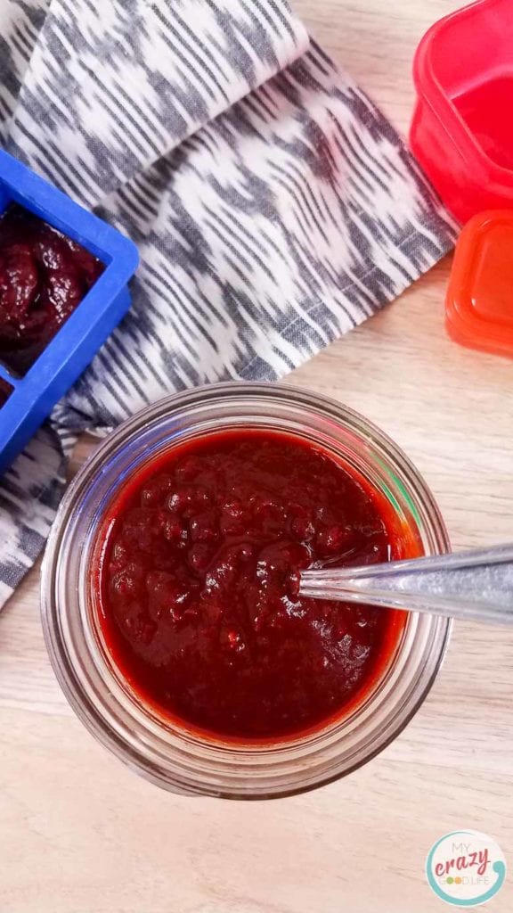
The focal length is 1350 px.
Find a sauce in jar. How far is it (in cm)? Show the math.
Position in the image: (244, 585)
Edges: (219, 431), (268, 738)
Apparent span = √((268 − 219)² + (738 − 431)²) = 311 px
True span ≈ 6.4 cm
Depth = focal length × true span / apparent span = 1350 × 6.4 / 311 = 27.8 cm
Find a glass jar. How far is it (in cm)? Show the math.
Position in the image: (126, 708)
Edges: (221, 795), (240, 382)
Apparent span = √((240 − 221)² + (795 − 382)²) = 413 px
True span ≈ 8.6 cm
Depth = focal length × true span / apparent span = 1350 × 8.6 / 413 = 28.1 cm
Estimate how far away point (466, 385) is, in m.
0.317
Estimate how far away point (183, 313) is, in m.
0.319
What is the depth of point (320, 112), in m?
0.319
